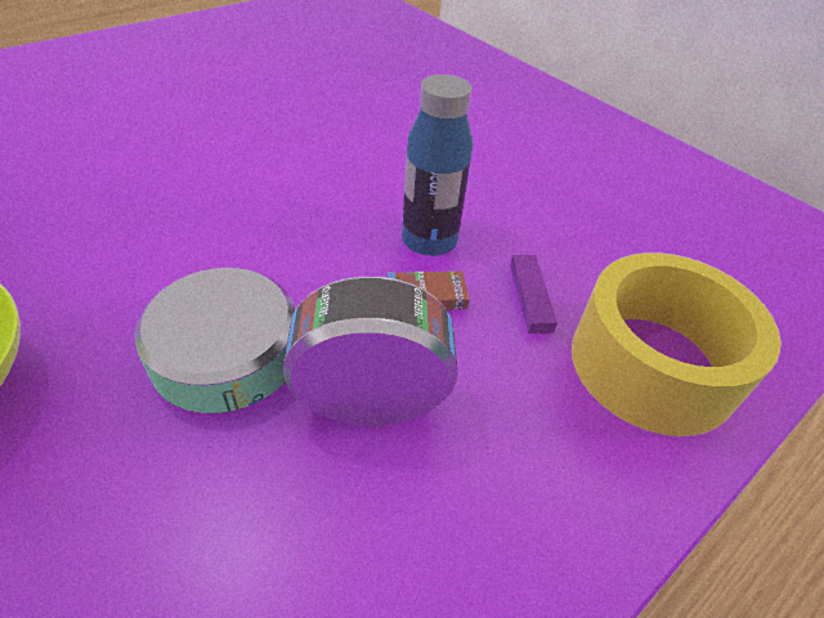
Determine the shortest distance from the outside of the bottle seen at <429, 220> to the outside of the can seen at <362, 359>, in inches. Approximately 4.2 in
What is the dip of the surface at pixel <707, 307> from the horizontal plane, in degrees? Approximately 90°
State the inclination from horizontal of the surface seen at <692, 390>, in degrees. Approximately 90°
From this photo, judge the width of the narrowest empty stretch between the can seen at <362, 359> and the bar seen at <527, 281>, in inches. Approximately 2.9 in
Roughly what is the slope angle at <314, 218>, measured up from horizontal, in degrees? Approximately 0°
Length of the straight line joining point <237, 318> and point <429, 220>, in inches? Approximately 5.7 in
